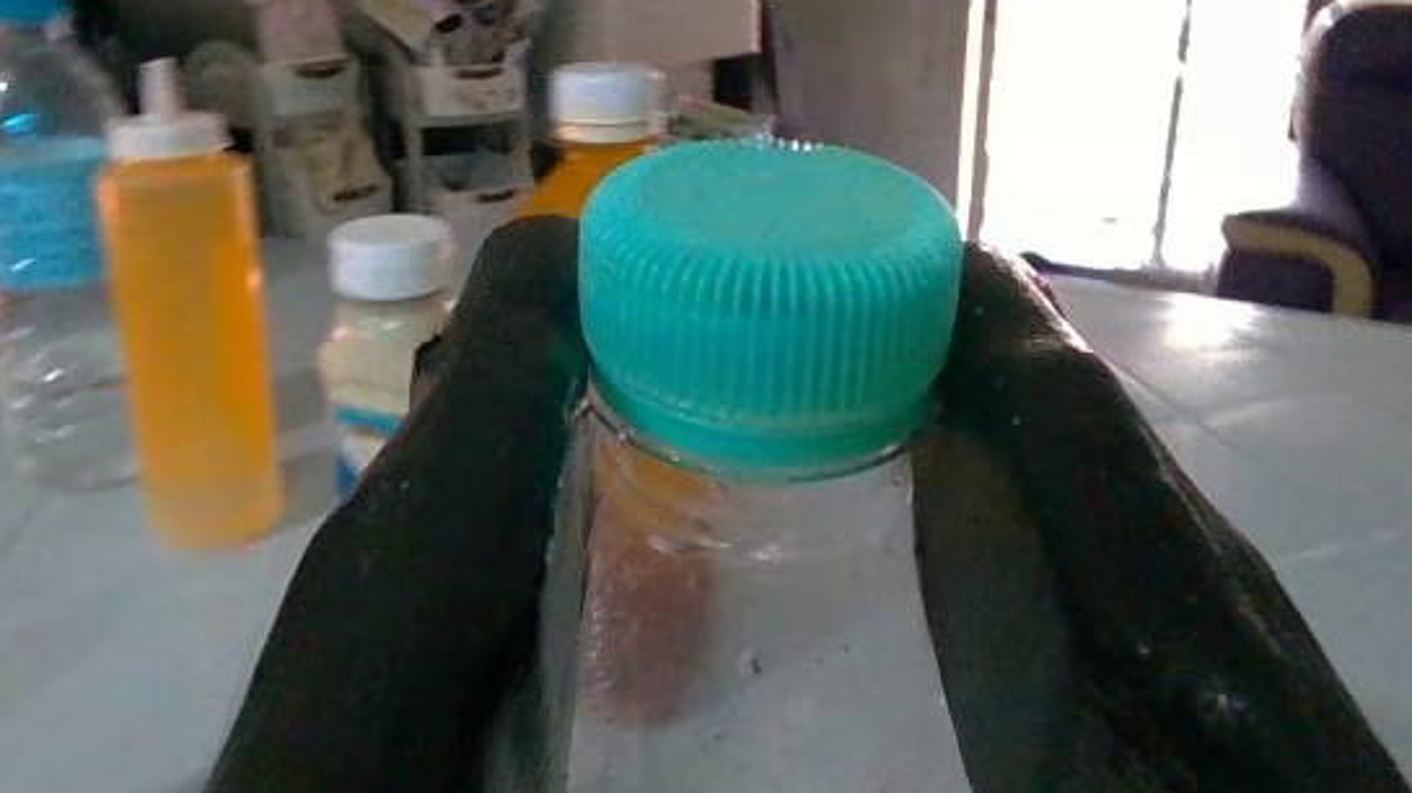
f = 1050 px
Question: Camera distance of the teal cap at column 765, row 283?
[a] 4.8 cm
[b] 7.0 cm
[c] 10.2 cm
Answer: b

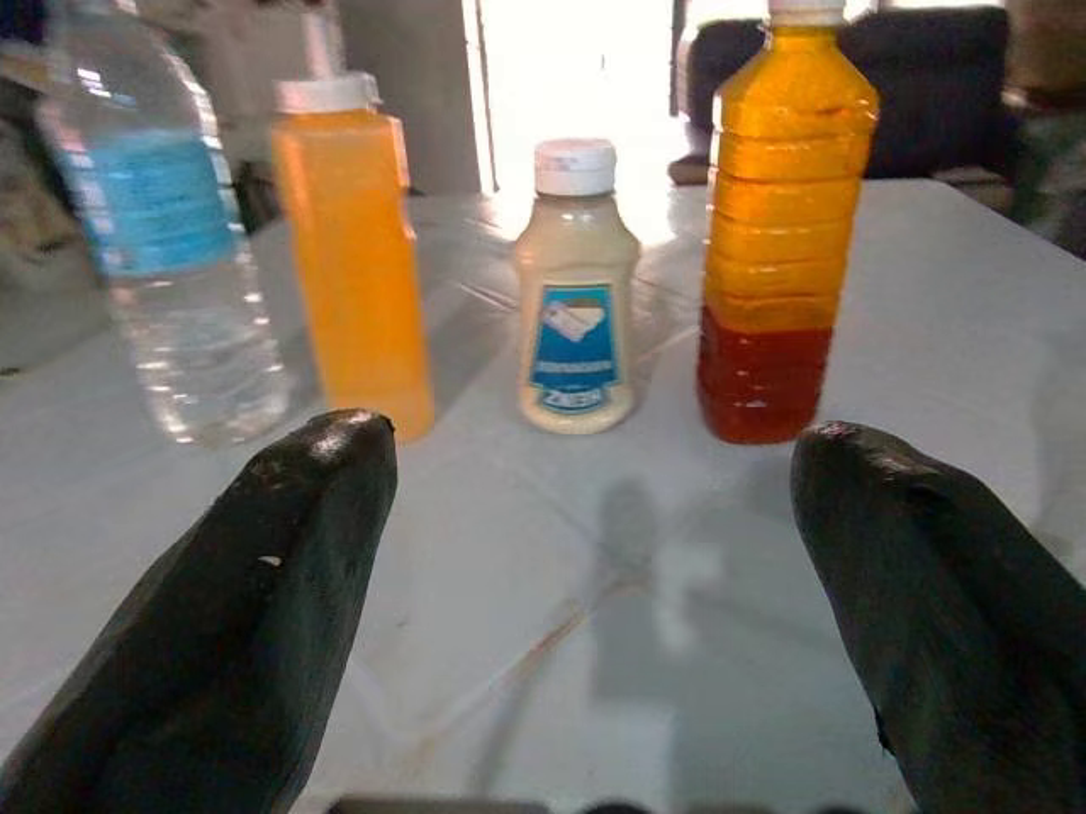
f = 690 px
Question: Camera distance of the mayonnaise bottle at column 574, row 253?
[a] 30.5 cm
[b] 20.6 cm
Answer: a

